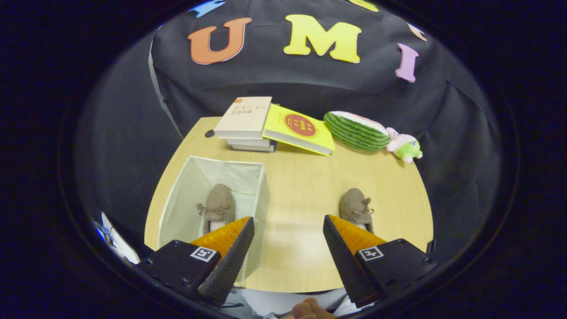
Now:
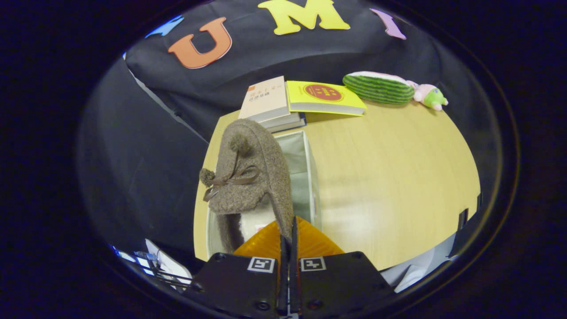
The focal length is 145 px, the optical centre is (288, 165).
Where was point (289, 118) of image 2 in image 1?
[260, 142]
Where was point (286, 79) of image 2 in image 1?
[272, 101]
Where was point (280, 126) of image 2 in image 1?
[250, 147]
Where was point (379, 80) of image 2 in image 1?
[357, 125]
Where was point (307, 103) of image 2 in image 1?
[280, 133]
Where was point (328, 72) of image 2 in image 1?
[315, 104]
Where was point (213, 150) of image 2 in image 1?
[185, 148]
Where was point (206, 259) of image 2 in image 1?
[154, 251]
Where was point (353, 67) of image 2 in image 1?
[341, 103]
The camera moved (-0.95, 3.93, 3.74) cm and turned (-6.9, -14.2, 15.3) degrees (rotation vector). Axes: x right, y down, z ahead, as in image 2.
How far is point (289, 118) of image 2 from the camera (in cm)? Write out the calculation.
Match in image 1: (260, 142)
Lens distortion: too large to triangulate
Estimated depth ≈ 45.6 cm
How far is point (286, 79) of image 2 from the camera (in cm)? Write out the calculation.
Match in image 1: (272, 101)
Lens distortion: too large to triangulate
Estimated depth ≈ 60.9 cm
